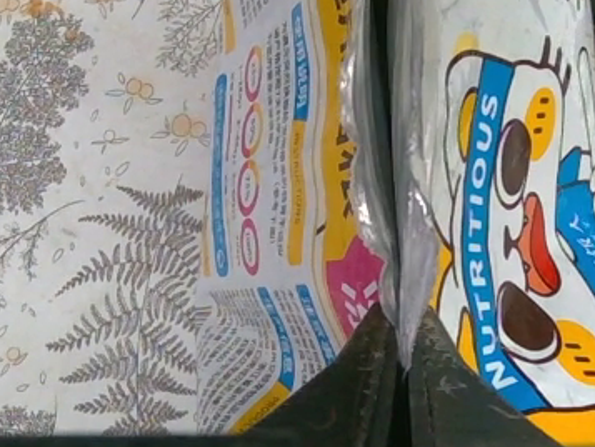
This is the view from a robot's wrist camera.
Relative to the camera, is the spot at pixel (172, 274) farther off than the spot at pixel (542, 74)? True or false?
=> True.
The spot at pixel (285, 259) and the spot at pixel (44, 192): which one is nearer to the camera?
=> spot at pixel (285, 259)
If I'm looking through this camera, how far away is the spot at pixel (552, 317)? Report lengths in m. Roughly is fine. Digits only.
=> 0.20
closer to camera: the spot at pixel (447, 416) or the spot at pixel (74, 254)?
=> spot at pixel (447, 416)
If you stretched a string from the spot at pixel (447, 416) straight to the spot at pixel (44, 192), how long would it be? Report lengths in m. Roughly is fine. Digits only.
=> 0.38
